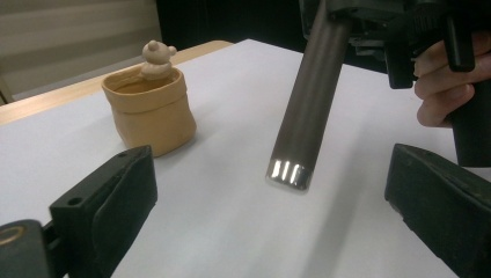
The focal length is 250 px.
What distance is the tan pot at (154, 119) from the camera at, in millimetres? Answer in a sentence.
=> The distance between the lens and the tan pot at (154, 119) is 242 millimetres.
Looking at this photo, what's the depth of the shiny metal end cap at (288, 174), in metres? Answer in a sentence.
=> Looking through the camera, the shiny metal end cap at (288, 174) is about 0.096 metres away.
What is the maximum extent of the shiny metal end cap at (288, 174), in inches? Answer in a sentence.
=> The longest visible dimension of the shiny metal end cap at (288, 174) is 0.6 inches.
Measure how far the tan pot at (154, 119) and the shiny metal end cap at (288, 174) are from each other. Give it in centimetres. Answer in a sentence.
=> From the tan pot at (154, 119) to the shiny metal end cap at (288, 174) it is 18.2 centimetres.
